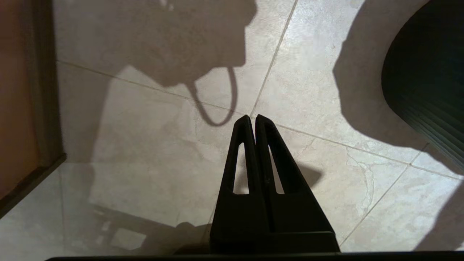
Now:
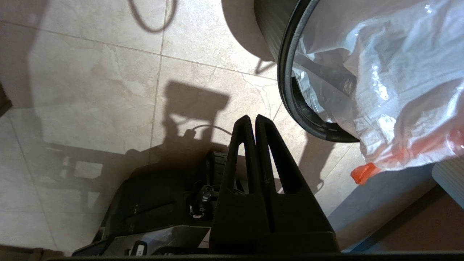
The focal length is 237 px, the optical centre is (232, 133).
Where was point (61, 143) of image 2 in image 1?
[106, 205]
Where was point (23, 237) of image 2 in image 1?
out of view
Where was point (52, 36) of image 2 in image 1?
[130, 86]
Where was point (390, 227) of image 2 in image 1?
out of view
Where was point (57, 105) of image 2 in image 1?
[114, 163]
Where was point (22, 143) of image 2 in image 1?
[64, 201]
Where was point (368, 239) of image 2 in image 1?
out of view
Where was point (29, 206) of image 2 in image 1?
out of view
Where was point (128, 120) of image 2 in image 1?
[190, 189]
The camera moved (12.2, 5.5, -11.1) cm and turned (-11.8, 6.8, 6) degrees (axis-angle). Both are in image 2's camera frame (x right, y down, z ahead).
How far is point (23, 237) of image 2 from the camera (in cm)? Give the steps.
Same point in image 1: out of view, so can't triangulate
Depth by eye ≈ 81.9 cm
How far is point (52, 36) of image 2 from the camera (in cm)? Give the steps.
Same point in image 1: (130, 86)
Lens distortion: small
Without the rotation = (130, 86) rotated by (11.8, -6.8, -6) degrees = (79, 42)
Parallax in x = 79 - 52 = 27 px
Pixels from centre = 79 - 232 = -153 px
Depth = (focal length * move right - pixels from centre * move ahead) / parallax = (237 * 12.2 - (-153) * (-11.1)) / 27 = (2891.4 - 1698.3) / 27 = 1193.1 / 27 = 44.2 cm
